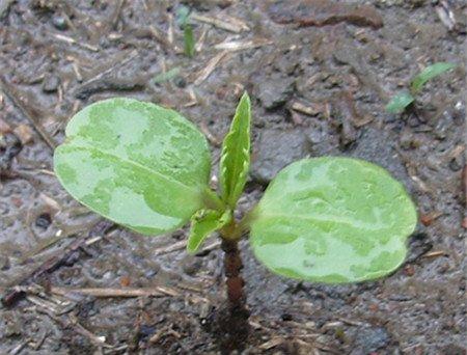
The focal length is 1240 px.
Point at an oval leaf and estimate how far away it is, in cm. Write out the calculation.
Location: (333, 221)
Edge pixels: (250, 225), (416, 217)
Size in the image = √((416 - 250)² + (225 - 217)²) = 166 px
Physical size ≈ 2.3 cm
Distance from the camera = focal length · physical size / size in the image = 1240 · 2.3 / 166 = 17.2 cm
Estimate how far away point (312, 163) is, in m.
0.175
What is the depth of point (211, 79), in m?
0.229
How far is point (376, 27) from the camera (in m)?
0.234
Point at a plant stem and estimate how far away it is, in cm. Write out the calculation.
Location: (234, 274)
Edge pixels: (229, 240), (238, 309)
Size in the image = √((238 - 229)² + (309 - 240)²) = 70 px
Physical size ≈ 1.1 cm
Distance from the camera = focal length · physical size / size in the image = 1240 · 1.1 / 70 = 19.5 cm
